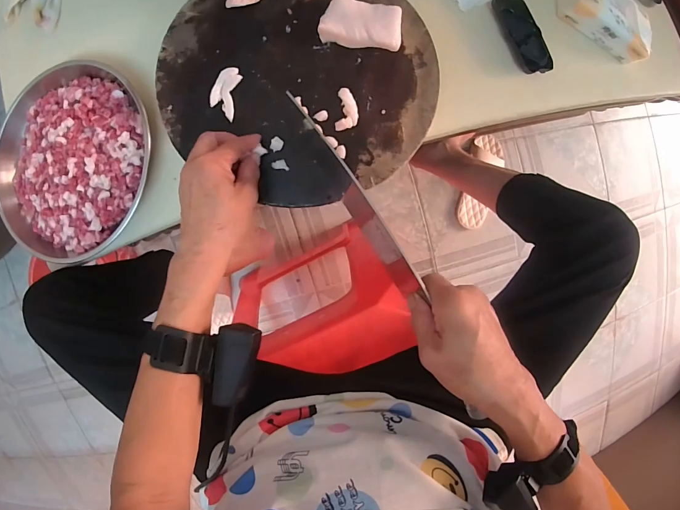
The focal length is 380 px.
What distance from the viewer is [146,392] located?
265mm

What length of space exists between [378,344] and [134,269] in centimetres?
32.4

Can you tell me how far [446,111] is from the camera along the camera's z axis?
41.6cm

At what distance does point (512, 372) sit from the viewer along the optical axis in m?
0.259

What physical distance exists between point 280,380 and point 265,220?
567mm

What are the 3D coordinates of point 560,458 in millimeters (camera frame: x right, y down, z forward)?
(193, 158, 246)

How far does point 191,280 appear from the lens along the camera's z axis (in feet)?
0.952

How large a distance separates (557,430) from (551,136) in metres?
0.898

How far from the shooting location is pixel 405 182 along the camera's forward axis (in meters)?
0.910

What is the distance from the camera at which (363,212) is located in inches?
36.56

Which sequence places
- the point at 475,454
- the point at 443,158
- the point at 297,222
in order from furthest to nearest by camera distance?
the point at 297,222 → the point at 443,158 → the point at 475,454

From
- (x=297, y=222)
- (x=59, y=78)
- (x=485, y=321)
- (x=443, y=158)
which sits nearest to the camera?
(x=485, y=321)

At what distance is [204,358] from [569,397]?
1289 mm

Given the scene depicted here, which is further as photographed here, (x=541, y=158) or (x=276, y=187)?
(x=541, y=158)

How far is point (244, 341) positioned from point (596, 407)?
4.642ft

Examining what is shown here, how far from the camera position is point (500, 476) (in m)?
0.262

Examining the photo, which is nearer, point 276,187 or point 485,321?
point 485,321

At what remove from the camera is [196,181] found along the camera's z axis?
0.302m

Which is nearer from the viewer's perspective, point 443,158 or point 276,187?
point 276,187

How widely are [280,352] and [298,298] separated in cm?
49.3

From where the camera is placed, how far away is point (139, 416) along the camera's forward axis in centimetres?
25.6

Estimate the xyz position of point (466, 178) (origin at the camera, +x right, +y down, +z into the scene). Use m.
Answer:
(0.216, -0.130, 0.610)

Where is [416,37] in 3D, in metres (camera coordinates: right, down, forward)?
(0.095, -0.243, 0.372)
